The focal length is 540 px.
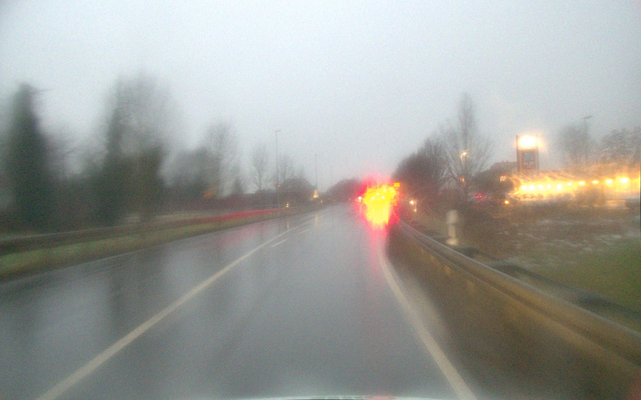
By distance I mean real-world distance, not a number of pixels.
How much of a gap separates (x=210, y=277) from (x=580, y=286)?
26.2 ft

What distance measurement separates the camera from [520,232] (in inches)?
972

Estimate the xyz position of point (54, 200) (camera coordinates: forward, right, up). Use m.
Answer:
(54.50, -27.40, -0.40)

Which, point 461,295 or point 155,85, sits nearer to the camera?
point 461,295

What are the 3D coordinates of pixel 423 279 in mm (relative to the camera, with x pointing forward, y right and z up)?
(10251, 1861, -1495)

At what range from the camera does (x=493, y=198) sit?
8213mm

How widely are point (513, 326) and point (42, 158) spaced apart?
187 feet

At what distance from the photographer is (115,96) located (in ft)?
84.9

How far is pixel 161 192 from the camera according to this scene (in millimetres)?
26268

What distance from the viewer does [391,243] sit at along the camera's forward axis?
18.1 meters

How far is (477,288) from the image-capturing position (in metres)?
8.96

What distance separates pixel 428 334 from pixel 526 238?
18334 millimetres

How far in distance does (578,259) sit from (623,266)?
16.3ft

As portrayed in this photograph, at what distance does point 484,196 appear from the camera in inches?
326

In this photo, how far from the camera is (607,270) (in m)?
12.4

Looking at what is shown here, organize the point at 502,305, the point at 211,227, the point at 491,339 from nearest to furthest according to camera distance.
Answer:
the point at 491,339 → the point at 502,305 → the point at 211,227

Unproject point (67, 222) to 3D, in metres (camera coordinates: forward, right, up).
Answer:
(57.99, -27.79, -2.67)

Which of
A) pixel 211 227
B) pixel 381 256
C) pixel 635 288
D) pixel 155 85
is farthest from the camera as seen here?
pixel 211 227

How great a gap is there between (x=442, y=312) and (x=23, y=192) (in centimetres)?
5546

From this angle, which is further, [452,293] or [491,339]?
[452,293]

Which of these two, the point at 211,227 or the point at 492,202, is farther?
the point at 211,227

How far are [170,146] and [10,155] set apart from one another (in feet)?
114

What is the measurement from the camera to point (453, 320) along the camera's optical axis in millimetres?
6998
